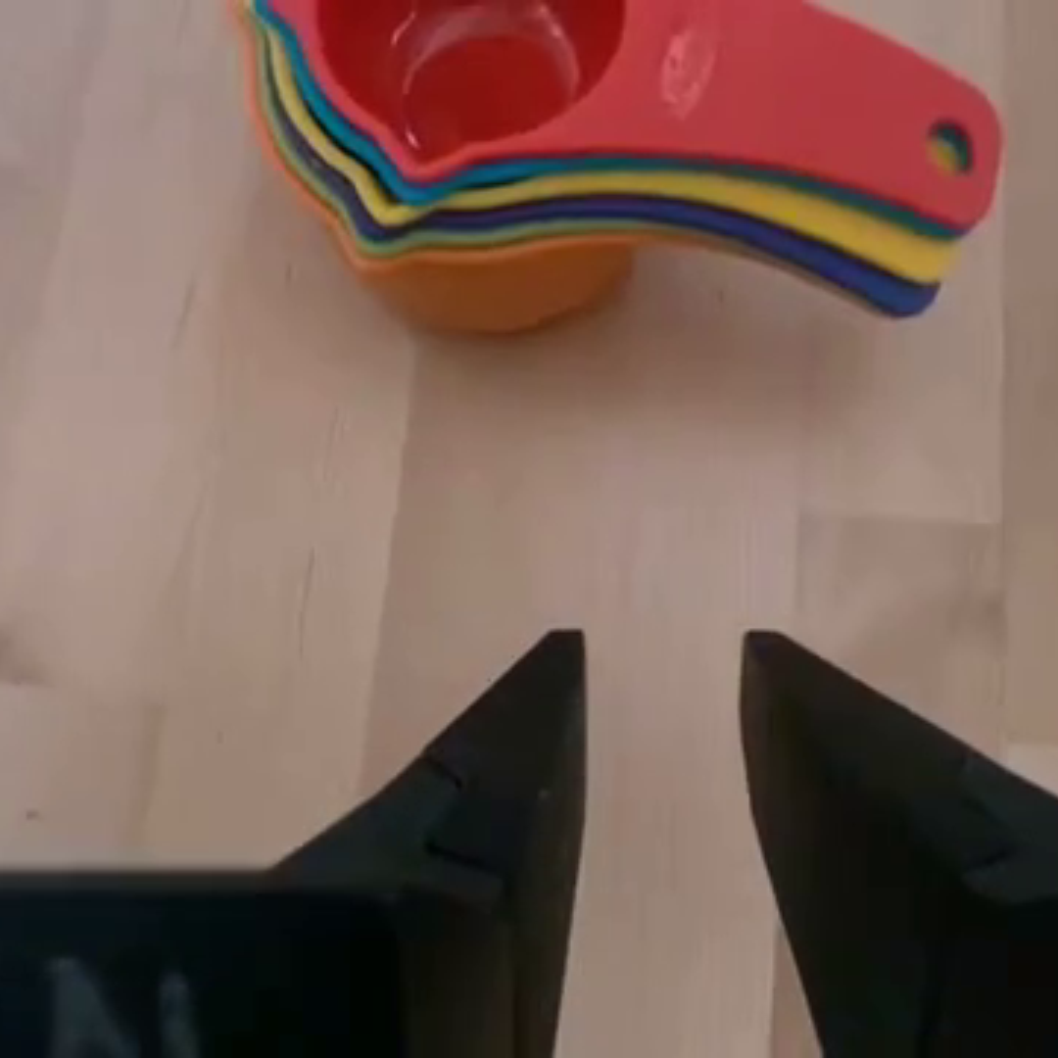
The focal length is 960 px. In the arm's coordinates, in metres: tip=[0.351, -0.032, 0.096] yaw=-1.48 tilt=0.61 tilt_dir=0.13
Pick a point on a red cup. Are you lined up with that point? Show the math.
Red cup: at (527, 66)
Spot straight below the gripper: (640, 730)
Gap right in the picture ~ -0.023 m
Gap up in the picture ~ 0.129 m
Picture right, in the arm's axes = (cos(yaw), sin(yaw)) = (cos(-1.48), sin(-1.48)) = (0.091, -0.996)
Picture up, in the arm's axes = (-sin(yaw), cos(yaw)) = (0.996, 0.091)
Move = gap right * picture right + gap up * picture up = -0.023 * (0.091, -0.996) + 0.129 * (0.996, 0.091) = (0.126, 0.035) m
Goal = tip + move = (0.351, -0.032) + (0.126, 0.035) = (0.477, 0.003) m
Length of the move = sqrt(0.126**2 + 0.035**2) = 0.131 m
Lined up (within 0.02 m)? 0.131 >= 0.02, so no
